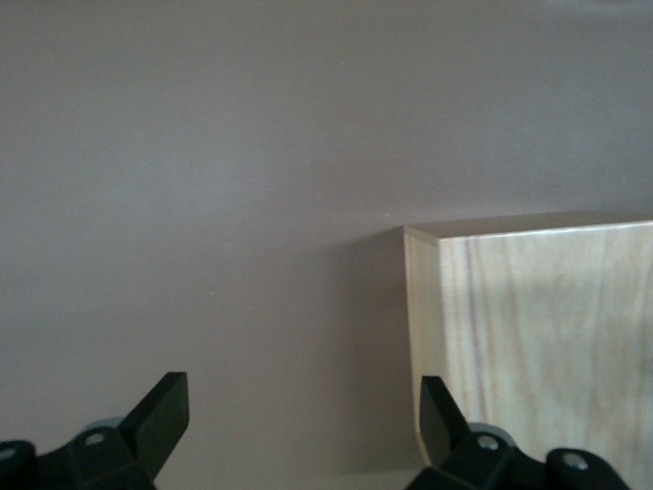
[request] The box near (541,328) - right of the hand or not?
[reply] yes
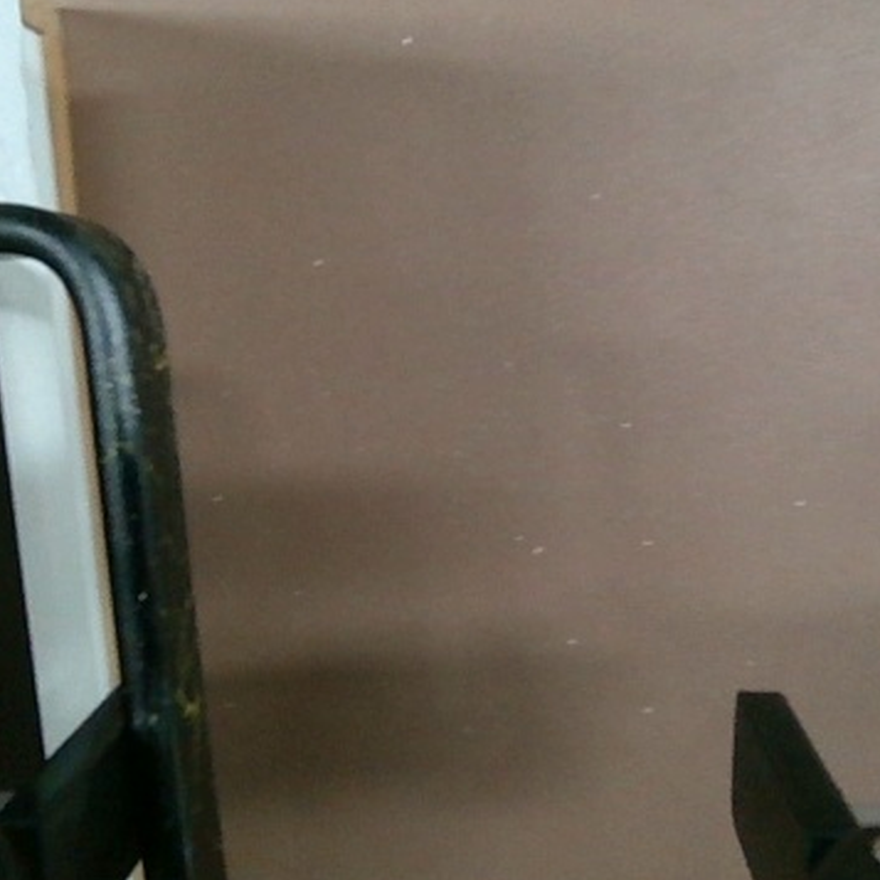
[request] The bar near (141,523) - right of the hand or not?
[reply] no
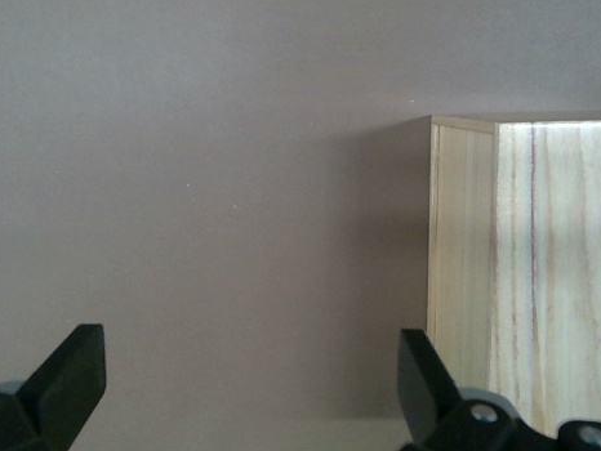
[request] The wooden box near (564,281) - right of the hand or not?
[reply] yes
